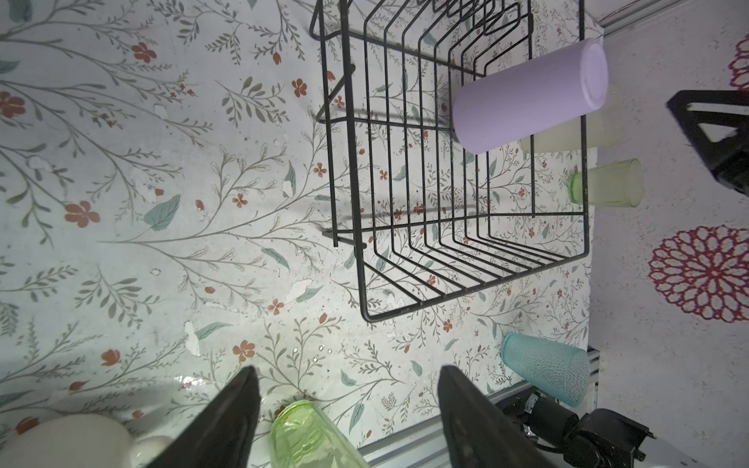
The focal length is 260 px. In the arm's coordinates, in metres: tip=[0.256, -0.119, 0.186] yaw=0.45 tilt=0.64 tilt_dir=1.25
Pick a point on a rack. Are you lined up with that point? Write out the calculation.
Rack: at (430, 231)
Going straight down, the gripper lands at: (262, 284)
Offset right in the image: about 0.222 m
Offset up in the image: about 0.046 m
Image right, in the arm's axes = (cos(yaw), sin(yaw)) = (cos(0.45), sin(0.45)) = (0.900, 0.435)
Image up, in the arm's axes = (-sin(yaw), cos(yaw)) = (-0.435, 0.900)
Move = offset right * image right + offset up * image up = 0.222 * (0.900, 0.435) + 0.046 * (-0.435, 0.900) = (0.180, 0.138) m
Goal = tip + move = (0.256, -0.119) + (0.180, 0.138) = (0.436, 0.019) m
Distance to move = sqrt(0.180^2 + 0.138^2) = 0.227 m
Lined up (within 0.02 m)? 0.227 >= 0.02, so no
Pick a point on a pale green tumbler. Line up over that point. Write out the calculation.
Pale green tumbler: at (308, 442)
Going straight down, the gripper lands at: (262, 284)
Offset right in the image: about 0.030 m
Offset up in the image: about -0.127 m
Image right, in the arm's axes = (cos(yaw), sin(yaw)) = (cos(0.45), sin(0.45)) = (0.900, 0.435)
Image up, in the arm's axes = (-sin(yaw), cos(yaw)) = (-0.435, 0.900)
Move = offset right * image right + offset up * image up = 0.030 * (0.900, 0.435) + (-0.127) * (-0.435, 0.900) = (0.082, -0.101) m
Goal = tip + move = (0.256, -0.119) + (0.082, -0.101) = (0.338, -0.220) m
Distance to move = sqrt(0.082^2 + (-0.101)^2) = 0.130 m
Lined up before the move (within 0.02 m)? 0.130 >= 0.02, so no
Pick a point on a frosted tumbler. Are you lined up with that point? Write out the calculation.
Frosted tumbler: at (552, 364)
Going straight down, the gripper lands at: (262, 284)
Offset right in the image: about 0.397 m
Offset up in the image: about -0.139 m
Image right, in the arm's axes = (cos(yaw), sin(yaw)) = (cos(0.45), sin(0.45)) = (0.900, 0.435)
Image up, in the arm's axes = (-sin(yaw), cos(yaw)) = (-0.435, 0.900)
Move = offset right * image right + offset up * image up = 0.397 * (0.900, 0.435) + (-0.139) * (-0.435, 0.900) = (0.418, 0.048) m
Goal = tip + move = (0.256, -0.119) + (0.418, 0.048) = (0.674, -0.071) m
Distance to move = sqrt(0.418^2 + 0.048^2) = 0.421 m
Lined up (within 0.02 m)? 0.421 >= 0.02, so no
